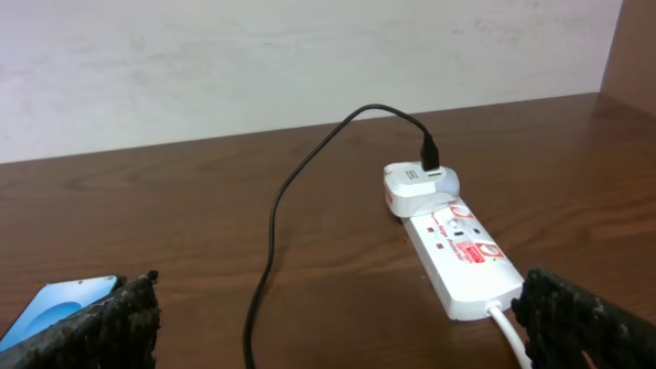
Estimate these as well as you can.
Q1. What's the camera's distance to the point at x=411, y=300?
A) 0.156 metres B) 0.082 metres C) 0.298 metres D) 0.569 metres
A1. C

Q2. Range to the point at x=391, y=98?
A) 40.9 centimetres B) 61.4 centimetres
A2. B

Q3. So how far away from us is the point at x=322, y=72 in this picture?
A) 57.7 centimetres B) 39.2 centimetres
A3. A

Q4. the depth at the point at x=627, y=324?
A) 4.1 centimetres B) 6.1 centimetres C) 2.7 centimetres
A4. B

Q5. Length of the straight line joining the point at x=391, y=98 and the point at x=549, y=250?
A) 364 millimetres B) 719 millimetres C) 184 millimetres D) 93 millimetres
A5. A

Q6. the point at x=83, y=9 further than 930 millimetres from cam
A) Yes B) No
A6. B

